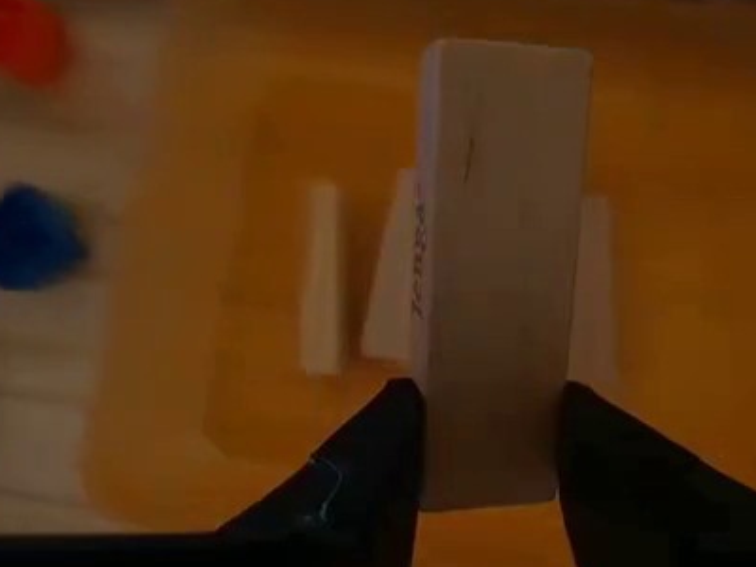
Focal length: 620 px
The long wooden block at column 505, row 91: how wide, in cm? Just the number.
2.5

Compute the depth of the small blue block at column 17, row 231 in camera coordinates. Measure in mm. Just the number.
242

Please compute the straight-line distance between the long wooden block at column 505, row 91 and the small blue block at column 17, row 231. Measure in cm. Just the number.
23.2

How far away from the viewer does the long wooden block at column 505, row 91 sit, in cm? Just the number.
9.1

